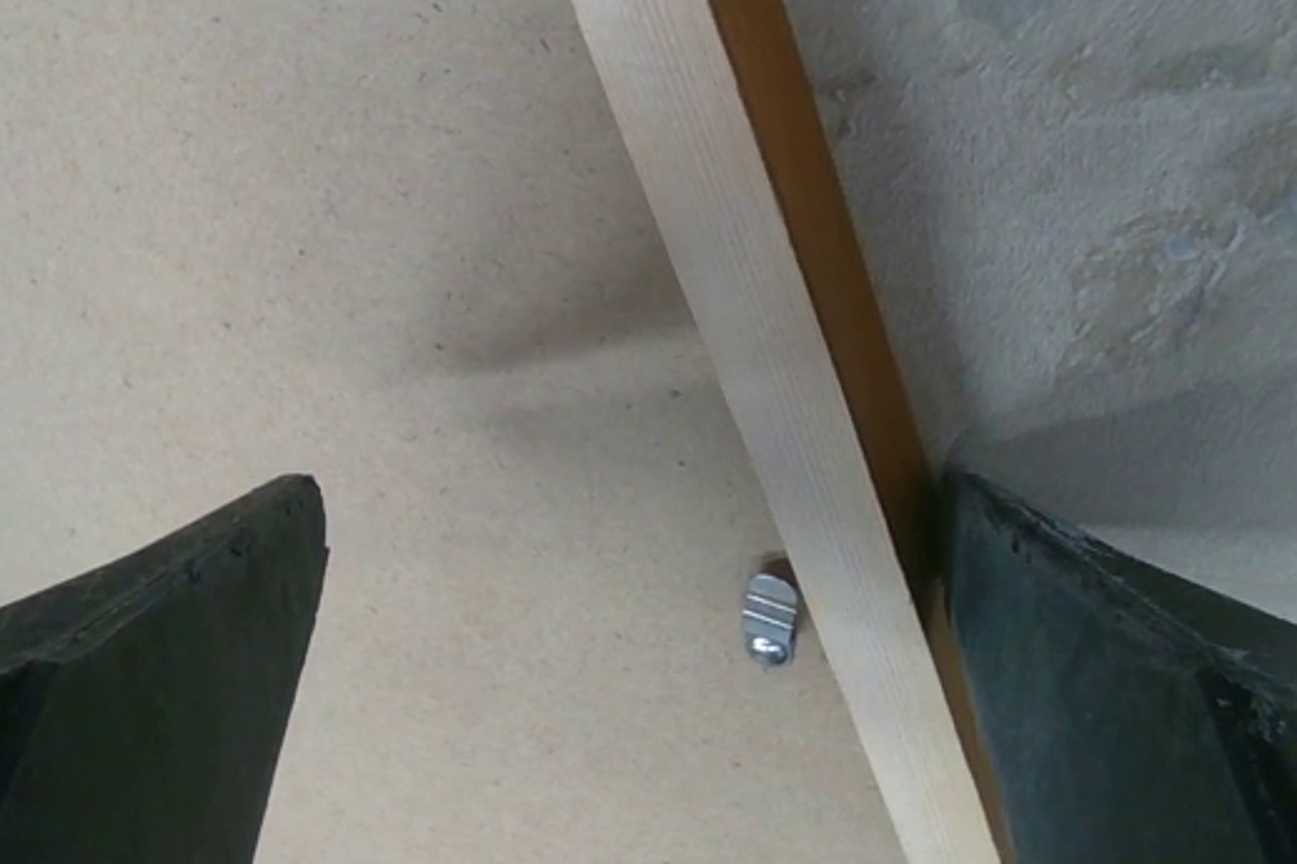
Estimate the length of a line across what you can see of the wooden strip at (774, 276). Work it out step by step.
Physical span ~ 2.2 cm
Endpoints: (691, 309), (855, 246)
Span in the image = sqrt((855 - 691)**2 + (309 - 246)**2) = 176 px
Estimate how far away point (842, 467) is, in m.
0.134
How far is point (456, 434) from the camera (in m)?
0.177
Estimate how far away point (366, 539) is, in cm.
19.9
